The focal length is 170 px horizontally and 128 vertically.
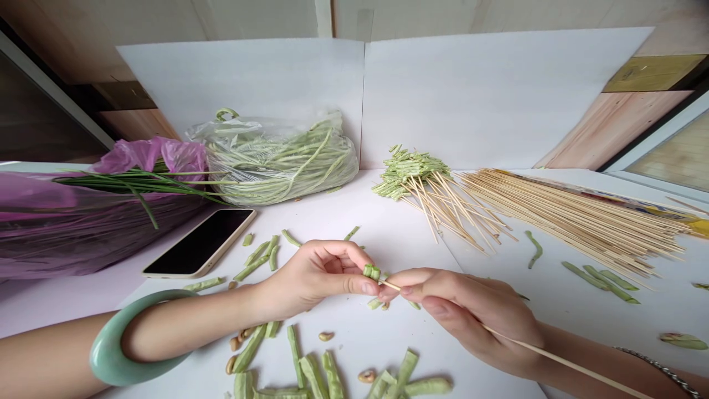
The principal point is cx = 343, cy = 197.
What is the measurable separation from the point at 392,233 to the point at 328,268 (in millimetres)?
135

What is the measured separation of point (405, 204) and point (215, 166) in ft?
1.258

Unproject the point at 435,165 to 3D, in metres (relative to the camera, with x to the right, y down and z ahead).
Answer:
(0.177, -0.081, 0.333)

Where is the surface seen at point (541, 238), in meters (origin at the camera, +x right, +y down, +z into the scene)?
(0.303, 0.086, 0.263)

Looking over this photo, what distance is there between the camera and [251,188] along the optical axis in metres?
0.325

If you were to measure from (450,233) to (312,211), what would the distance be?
246mm

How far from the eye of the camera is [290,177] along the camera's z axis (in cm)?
33.3

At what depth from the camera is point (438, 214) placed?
307 millimetres

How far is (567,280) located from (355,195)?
1.105 ft

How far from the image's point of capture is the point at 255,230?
29.9 cm

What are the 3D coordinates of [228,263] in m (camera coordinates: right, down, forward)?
(-0.162, 0.125, 0.242)

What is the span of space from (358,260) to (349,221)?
0.154 m

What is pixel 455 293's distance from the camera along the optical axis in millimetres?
103

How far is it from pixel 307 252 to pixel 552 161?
0.772 metres

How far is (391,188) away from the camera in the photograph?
0.376 m

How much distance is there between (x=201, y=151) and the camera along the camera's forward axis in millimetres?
308

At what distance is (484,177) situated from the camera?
0.443 m

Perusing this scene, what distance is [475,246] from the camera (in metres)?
0.254
